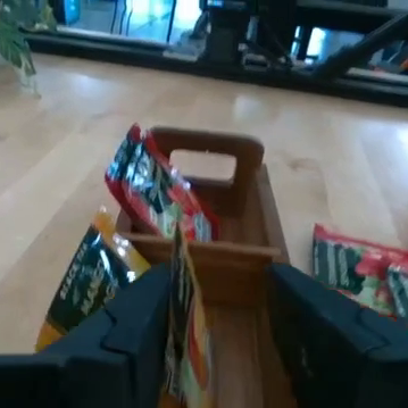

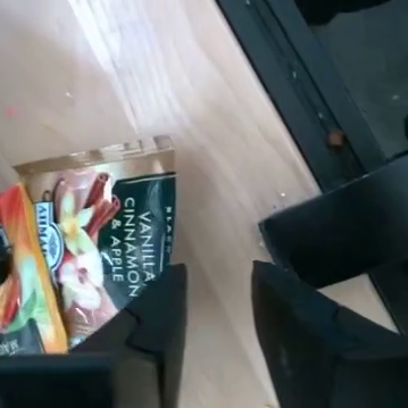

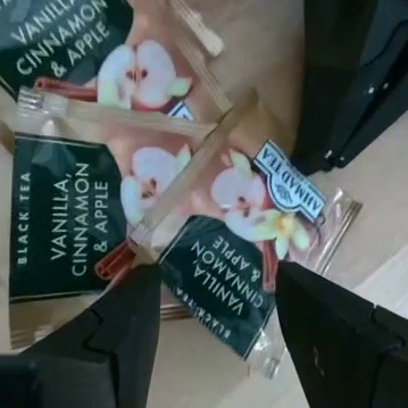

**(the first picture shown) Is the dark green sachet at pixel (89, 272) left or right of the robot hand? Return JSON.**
{"estimate": "left"}

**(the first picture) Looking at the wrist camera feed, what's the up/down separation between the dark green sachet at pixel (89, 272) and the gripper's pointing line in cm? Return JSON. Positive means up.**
{"up_cm": -0.9}

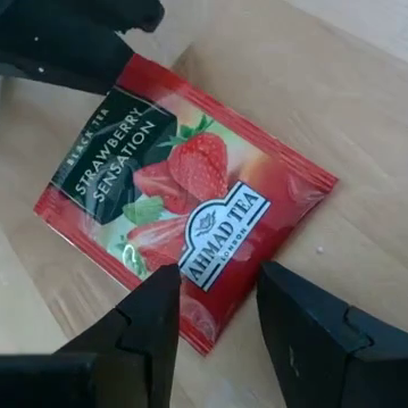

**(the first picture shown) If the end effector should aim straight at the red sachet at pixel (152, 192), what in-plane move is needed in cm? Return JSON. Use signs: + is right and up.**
{"right_cm": -2.4, "up_cm": 0.0}

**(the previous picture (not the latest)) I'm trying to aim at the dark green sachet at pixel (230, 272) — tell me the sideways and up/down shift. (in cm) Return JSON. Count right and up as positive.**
{"right_cm": 0.5, "up_cm": -0.4}

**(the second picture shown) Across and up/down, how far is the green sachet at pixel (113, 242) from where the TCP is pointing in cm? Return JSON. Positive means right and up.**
{"right_cm": -3.3, "up_cm": 0.1}

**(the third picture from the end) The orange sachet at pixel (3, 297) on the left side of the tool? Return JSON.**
{"estimate": true}

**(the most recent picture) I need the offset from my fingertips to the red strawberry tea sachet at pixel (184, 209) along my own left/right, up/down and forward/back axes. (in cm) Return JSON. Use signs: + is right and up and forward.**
{"right_cm": -0.9, "up_cm": 2.2, "forward_cm": -0.5}

